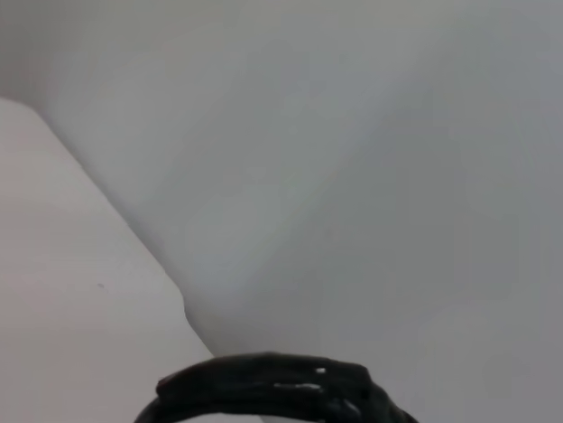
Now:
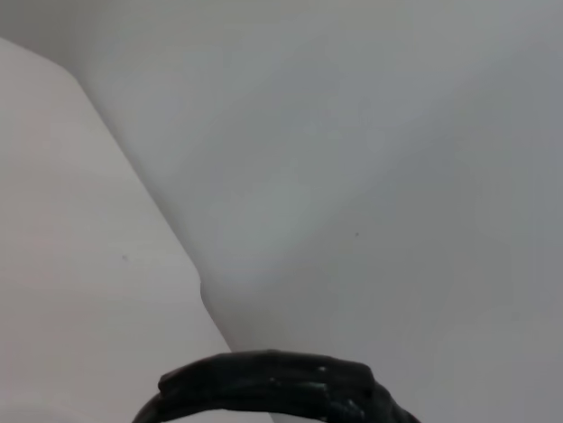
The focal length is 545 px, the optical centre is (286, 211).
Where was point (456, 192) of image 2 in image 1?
[417, 179]
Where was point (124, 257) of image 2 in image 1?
[100, 286]
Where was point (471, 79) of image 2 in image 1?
[417, 66]
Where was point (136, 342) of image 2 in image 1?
[119, 370]
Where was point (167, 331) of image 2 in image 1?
[150, 354]
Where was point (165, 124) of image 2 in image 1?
[131, 148]
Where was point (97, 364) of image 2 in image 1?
[79, 398]
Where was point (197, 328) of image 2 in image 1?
[182, 347]
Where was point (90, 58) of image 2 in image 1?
[51, 92]
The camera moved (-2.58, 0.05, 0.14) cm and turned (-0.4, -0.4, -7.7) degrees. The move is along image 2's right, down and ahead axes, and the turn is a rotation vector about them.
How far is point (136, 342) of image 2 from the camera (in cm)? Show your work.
In image 1: (119, 370)
Lens distortion: small
Corrected for the turn = (119, 370) rotated by (0.4, 0.4, 7.7) degrees = (104, 342)
Shift in x = 104 - 136 = -32 px
Pixels from centre = 104 - 286 = -182 px
Depth = (focal length * move right - pixels from centre * move ahead) / shift = (545 * (-2.58) - (-182) * 0.14) / (-32) = (-1406.1 - (-25.48)) / (-32) = -1380.62 / (-32) = 43.1 cm
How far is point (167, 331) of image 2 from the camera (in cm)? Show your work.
In image 1: (150, 354)
Lens distortion: small
Corrected for the turn = (150, 354) rotated by (0.4, 0.4, 7.7) degrees = (137, 331)
Shift in x = 137 - 167 = -30 px
Pixels from centre = 137 - 286 = -149 px
Depth = (focal length * move right - pixels from centre * move ahead) / shift = (545 * (-2.58) - (-149) * 0.14) / (-30) = (-1406.1 - (-20.86)) / (-30) = -1385.24 / (-30) = 46.2 cm
